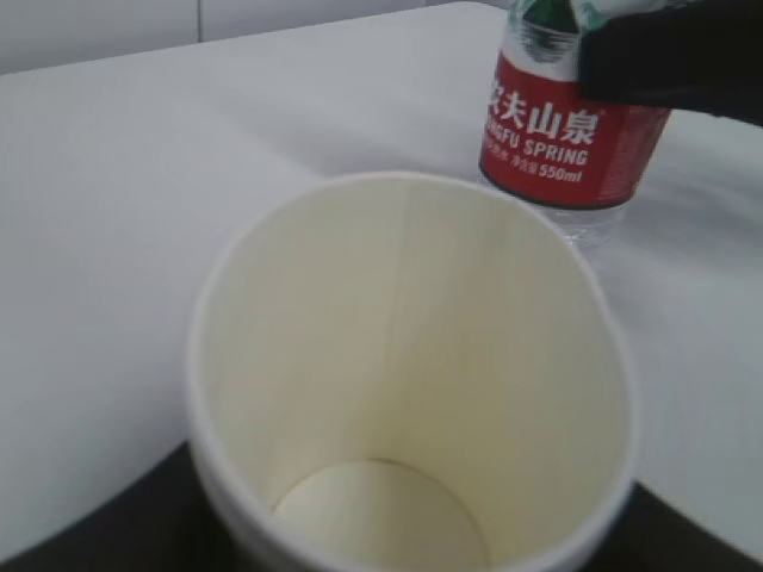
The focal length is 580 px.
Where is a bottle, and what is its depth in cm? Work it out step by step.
Pixel: (563, 151)
Endpoints: (490, 104), (658, 140)
Apparent size = √((658 − 490)² + (140 − 104)²) = 172 px
True size ≈ 5.8 cm
Distance = focal length × true size / apparent size = 580 × 5.8 / 172 = 19.6 cm
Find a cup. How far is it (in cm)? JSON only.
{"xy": [411, 396], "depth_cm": 14.0}
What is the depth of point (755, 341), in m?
0.23
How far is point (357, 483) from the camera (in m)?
0.15
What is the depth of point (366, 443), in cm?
15.1
